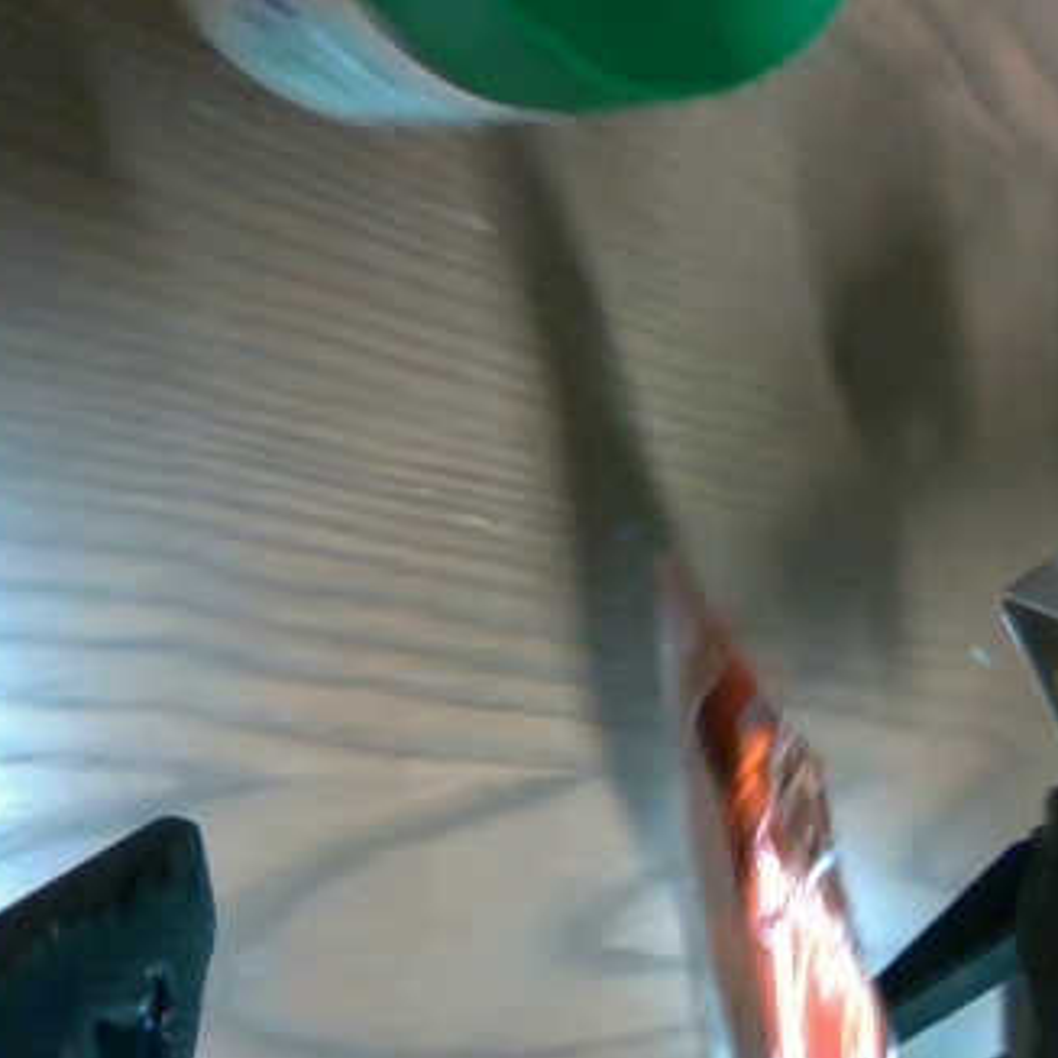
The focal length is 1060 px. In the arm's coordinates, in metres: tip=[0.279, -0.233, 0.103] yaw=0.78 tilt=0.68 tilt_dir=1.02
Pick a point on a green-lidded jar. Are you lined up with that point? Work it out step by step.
Green-lidded jar: pixel (396, 17)
Spot straight below the gripper: (202, 542)
Gap right in the image ≈ 0.007 m
Gap up in the image ≈ 0.076 m
Image right, in the arm's axes = (cos(yaw), sin(yaw)) = (cos(0.78), sin(0.78)) = (0.711, 0.703)
Image up, in the arm's axes = (-sin(yaw), cos(yaw)) = (-0.703, 0.711)
Move = gap right × image right + gap up × image up = 0.007 × (0.711, 0.703) + 0.076 × (-0.703, 0.711) = (-0.048, 0.059) m
Target = tip + move = (0.279, -0.233) + (-0.048, 0.059) = (0.231, -0.174) m
Distance to move = √((-0.048)² + 0.059²) = 0.076 m
Lined up (within 0.02 m)? 0.076 ≥ 0.02, so no
